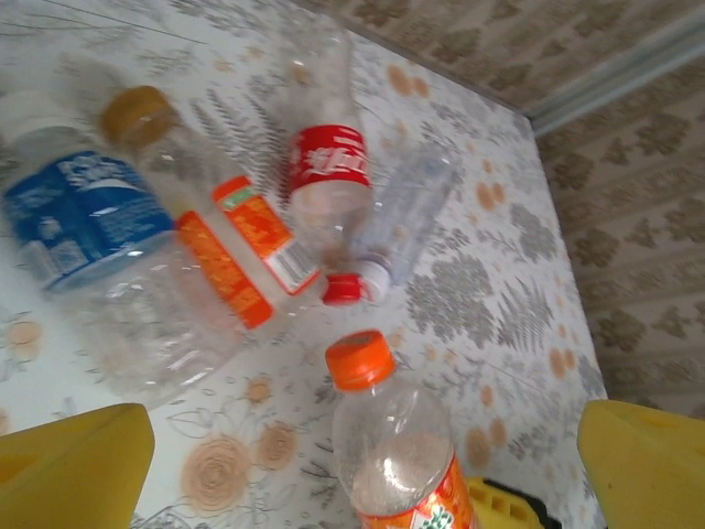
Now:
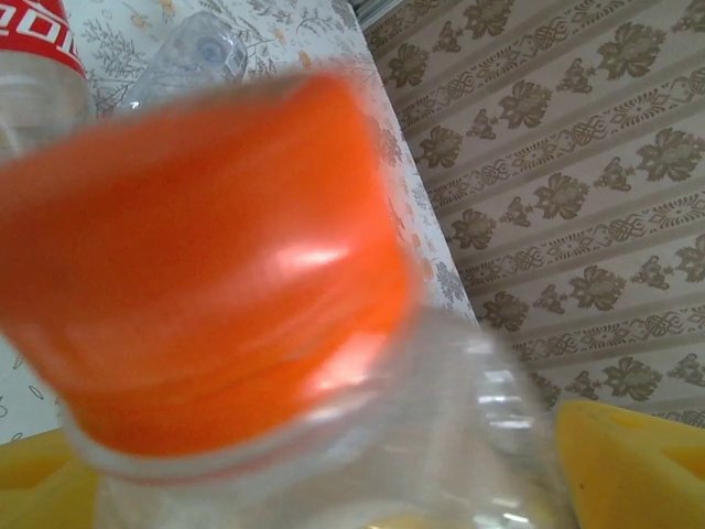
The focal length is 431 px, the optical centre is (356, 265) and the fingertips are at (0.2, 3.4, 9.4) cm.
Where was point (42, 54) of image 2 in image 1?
[358, 181]
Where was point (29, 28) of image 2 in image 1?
[356, 166]
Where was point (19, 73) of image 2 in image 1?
[345, 190]
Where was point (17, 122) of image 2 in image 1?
[341, 211]
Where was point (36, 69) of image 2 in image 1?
[354, 189]
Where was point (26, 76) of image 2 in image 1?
[348, 192]
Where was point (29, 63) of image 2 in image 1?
[352, 185]
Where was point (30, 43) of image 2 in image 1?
[355, 175]
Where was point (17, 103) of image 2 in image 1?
[341, 203]
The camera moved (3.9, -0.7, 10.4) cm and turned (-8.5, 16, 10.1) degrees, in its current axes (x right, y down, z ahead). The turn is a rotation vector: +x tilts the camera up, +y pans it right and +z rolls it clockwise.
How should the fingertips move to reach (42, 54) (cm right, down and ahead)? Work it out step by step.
Same point in image 1: (358, 181)
Lens distortion: small
With the camera's turn undone = (358, 181) rotated by (8.5, -16, -10.1) degrees = (210, 119)
Shift in x = 210 - 42 = 168 px
Pixels from centre = 210 - 356 = -146 px
Depth = (focal length * move right - pixels from centre * move ahead) / shift = (431 * 3.9 - (-146) * 10.4) / 168 = (1680.9 - (-1518.4)) / 168 = 3199.3 / 168 = 19.0 cm
Right of the camera: about -14.0 cm
Down from the camera: about -9.4 cm
Offset = (right, down, depth) - fingertips = (-14.0, -9.4, 19.0) - (0.2, 3.4, 9.4) = (-14.2, -12.8, 9.6) cm
Would closing now pinch that exact spot? no
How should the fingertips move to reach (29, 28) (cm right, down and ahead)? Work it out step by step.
Same point in image 1: (356, 166)
Lens distortion: small
With the camera's turn undone = (356, 166) rotated by (8.5, -16, -10.1) degrees = (204, 102)
Shift in x = 204 - 29 = 175 px
Pixels from centre = 204 - 356 = -152 px
Depth = (focal length * move right - pixels from centre * move ahead) / shift = (431 * 3.9 - (-152) * 10.4) / 175 = (1680.9 - (-1580.8)) / 175 = 3261.7 / 175 = 18.6 cm
Right of the camera: about -14.3 cm
Down from the camera: about -10.3 cm
Offset = (right, down, depth) - fingertips = (-14.3, -10.3, 18.6) - (0.2, 3.4, 9.4) = (-14.5, -13.7, 9.2) cm
Would closing now pinch that exact spot? no
